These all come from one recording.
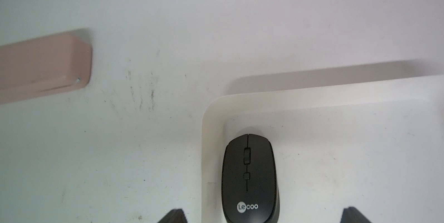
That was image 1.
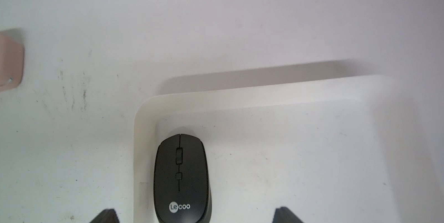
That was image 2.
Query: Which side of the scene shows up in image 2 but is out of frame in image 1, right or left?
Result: right
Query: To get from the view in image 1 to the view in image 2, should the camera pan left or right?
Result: right
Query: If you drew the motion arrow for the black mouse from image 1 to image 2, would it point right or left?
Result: left
